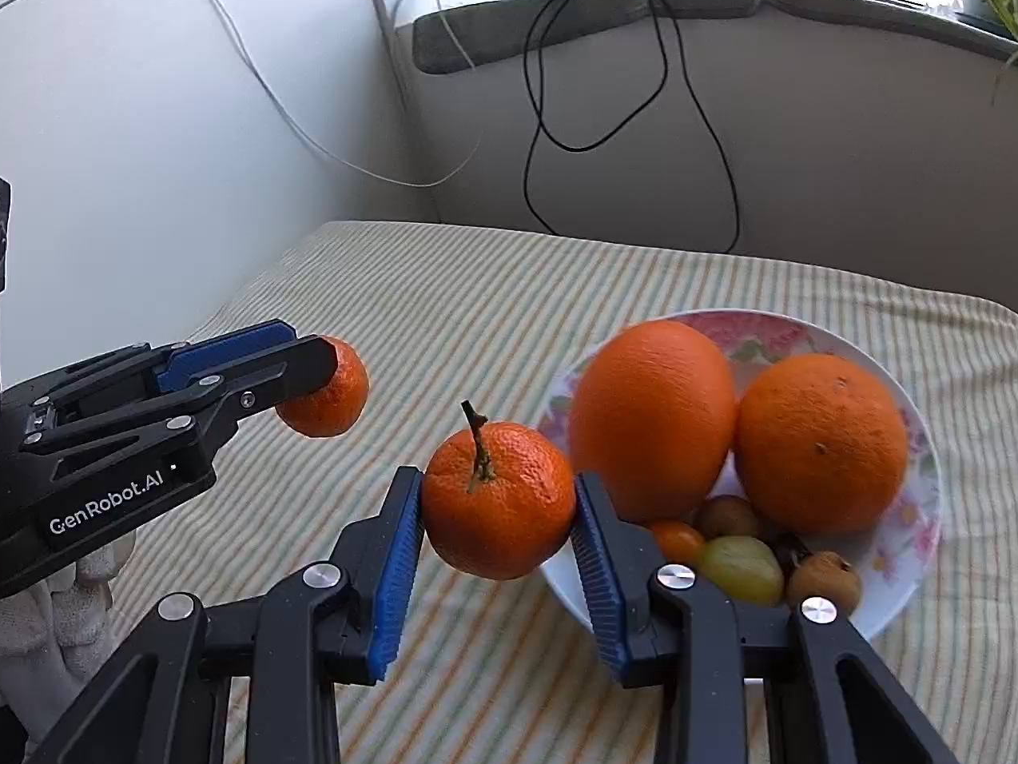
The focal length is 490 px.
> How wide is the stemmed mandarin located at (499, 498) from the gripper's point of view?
Approx. 34 mm
